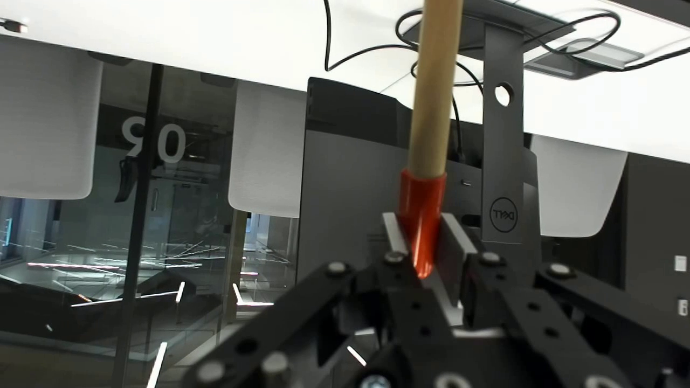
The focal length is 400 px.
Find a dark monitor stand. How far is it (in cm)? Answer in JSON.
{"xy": [503, 161], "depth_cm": 63.0}
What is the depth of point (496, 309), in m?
0.110
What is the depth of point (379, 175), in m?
0.586
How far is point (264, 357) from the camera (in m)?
0.085
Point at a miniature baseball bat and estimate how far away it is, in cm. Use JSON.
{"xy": [431, 130], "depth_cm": 15.7}
